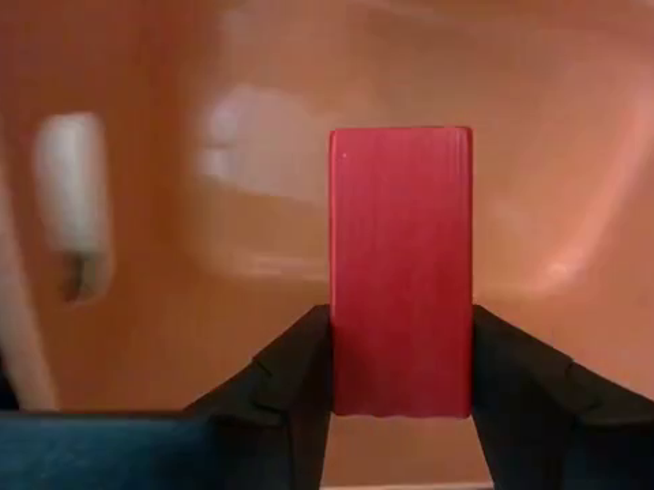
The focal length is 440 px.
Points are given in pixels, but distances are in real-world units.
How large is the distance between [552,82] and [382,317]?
0.636 feet

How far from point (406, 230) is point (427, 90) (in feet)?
0.512

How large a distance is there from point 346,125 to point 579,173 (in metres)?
0.132

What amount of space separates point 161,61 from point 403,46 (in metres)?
0.108

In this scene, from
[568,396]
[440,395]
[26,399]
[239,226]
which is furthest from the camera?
[239,226]

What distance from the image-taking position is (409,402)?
85 mm

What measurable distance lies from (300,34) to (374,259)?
0.491ft

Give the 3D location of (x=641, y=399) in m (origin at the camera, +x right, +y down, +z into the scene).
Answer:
(0.044, 0.022, 0.059)

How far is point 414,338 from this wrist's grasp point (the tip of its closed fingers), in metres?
0.025

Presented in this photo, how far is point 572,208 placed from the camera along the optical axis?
9.71 inches

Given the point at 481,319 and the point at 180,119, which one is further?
the point at 180,119

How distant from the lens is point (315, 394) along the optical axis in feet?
0.253

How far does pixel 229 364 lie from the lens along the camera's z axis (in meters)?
0.216

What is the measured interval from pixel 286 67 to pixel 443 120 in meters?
0.083

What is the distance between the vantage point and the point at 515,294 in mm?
272

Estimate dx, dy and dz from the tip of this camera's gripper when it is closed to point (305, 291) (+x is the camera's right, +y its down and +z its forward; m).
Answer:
(-0.028, 0.008, 0.154)

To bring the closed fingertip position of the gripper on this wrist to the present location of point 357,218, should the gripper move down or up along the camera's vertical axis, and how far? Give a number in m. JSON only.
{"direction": "up", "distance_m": 0.025}

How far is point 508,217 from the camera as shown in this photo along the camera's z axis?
25.3 centimetres

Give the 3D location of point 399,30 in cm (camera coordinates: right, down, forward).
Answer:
(3.4, -9.8, 20.0)

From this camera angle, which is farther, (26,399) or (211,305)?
(211,305)

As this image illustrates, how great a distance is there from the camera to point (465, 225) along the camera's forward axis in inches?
3.26

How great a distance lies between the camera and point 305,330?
0.088m

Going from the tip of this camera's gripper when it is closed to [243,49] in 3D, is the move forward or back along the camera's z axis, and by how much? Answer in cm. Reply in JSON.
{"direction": "forward", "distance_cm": 9.0}

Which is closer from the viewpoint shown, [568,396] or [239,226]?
[568,396]

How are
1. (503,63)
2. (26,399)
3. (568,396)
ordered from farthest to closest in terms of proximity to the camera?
(503,63)
(26,399)
(568,396)

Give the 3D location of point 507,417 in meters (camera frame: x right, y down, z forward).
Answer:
(0.029, 0.028, 0.069)

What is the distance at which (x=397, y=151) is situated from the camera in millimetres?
84
